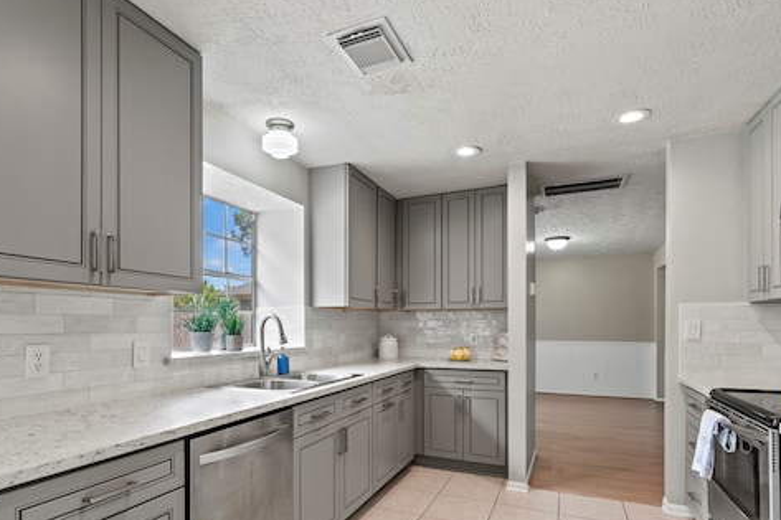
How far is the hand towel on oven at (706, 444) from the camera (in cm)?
202.5
